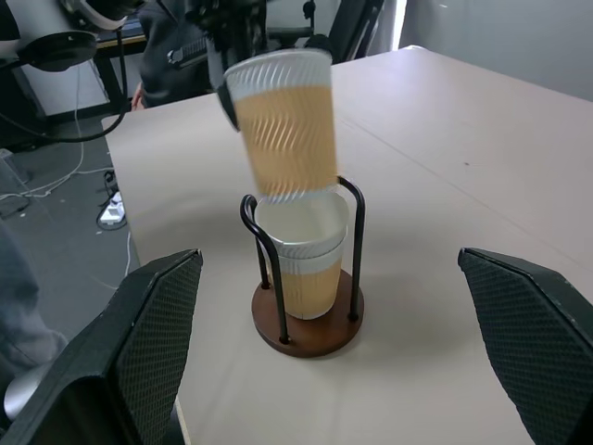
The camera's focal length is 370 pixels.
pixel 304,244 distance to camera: 0.251 meters
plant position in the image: not in this picture
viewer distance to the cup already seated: 0.262 meters
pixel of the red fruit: not found
